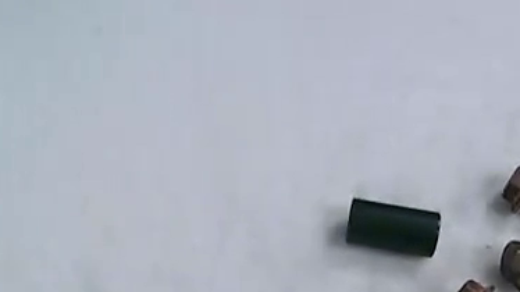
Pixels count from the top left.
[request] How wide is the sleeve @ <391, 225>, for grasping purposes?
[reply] Around 0.016 m.
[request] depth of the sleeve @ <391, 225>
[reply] Around 0.217 m.
